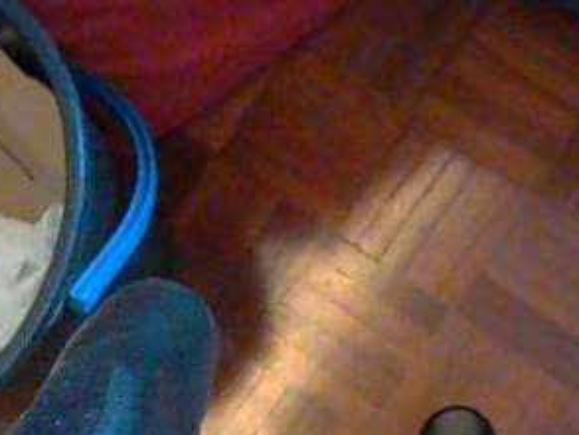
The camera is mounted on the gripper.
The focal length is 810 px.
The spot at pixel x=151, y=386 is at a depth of 7.4cm.
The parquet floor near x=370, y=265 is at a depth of 66.3cm.
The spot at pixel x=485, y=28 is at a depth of 70.1cm.
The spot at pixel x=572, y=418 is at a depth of 60.8cm.
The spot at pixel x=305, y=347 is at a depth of 65.4cm.
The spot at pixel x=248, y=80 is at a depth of 71.6cm.
